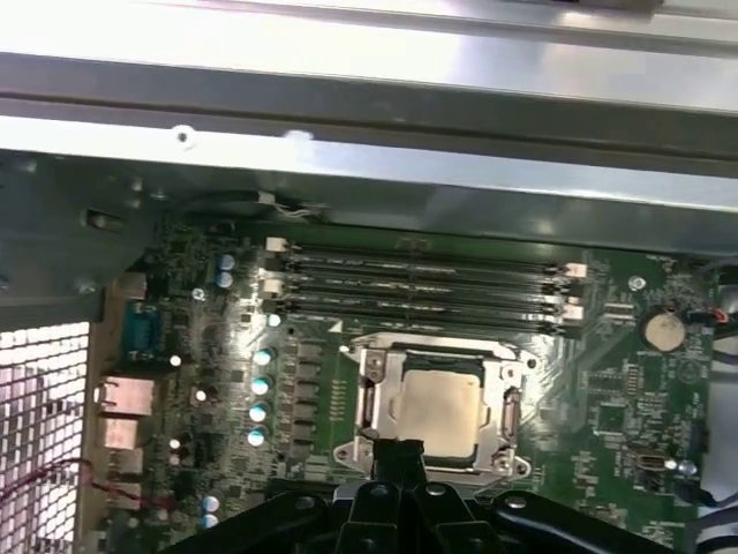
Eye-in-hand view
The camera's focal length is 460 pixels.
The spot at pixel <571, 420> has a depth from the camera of 23.8 cm.
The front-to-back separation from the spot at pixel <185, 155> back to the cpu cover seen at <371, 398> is 14.3 cm.
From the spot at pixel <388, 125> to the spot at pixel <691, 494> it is 26.3 cm.
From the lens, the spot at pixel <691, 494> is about 23.7 cm away.
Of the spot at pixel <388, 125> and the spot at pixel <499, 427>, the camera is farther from the spot at pixel <499, 427>.
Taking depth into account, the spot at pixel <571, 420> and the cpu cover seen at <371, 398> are 10.6 cm apart.
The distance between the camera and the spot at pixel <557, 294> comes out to 22.9 cm.
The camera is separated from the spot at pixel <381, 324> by 23.7 cm.
